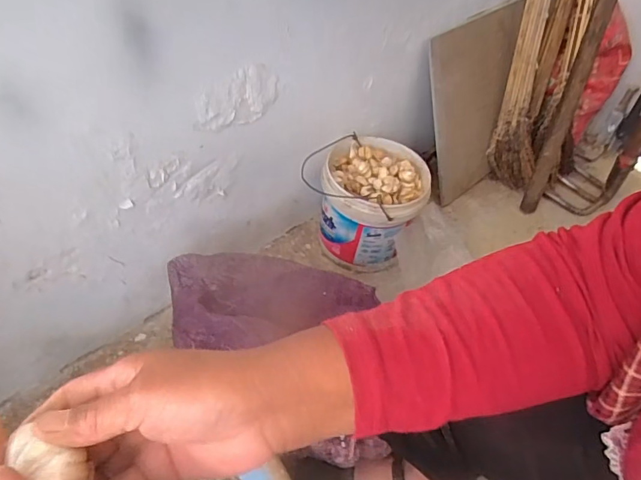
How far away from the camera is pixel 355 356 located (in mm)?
257

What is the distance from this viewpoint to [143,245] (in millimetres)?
760

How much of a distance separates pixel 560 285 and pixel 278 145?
64.3 centimetres

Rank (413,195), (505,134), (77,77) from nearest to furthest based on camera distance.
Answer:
1. (77,77)
2. (413,195)
3. (505,134)

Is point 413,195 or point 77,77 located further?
point 413,195

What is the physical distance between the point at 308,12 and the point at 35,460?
662 millimetres

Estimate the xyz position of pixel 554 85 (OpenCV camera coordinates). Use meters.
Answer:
(0.599, -0.396, 1.211)

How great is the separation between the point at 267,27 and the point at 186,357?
599mm

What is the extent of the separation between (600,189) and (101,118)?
116.4 cm

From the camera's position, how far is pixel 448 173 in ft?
3.83

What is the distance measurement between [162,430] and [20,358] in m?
0.60

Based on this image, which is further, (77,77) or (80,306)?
(80,306)

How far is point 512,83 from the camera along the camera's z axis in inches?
44.30

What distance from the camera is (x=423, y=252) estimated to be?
0.96 metres

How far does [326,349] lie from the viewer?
266 mm

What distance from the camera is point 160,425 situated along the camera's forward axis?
0.770ft

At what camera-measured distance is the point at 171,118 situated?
2.156 feet

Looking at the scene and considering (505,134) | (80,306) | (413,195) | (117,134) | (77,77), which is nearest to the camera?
(77,77)

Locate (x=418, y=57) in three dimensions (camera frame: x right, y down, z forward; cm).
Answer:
(20.7, -38.4, 99.7)

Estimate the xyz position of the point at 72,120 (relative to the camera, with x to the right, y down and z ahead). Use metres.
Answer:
(-0.295, -0.142, 0.563)

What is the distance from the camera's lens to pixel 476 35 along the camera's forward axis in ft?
3.48

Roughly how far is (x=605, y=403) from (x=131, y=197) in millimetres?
627
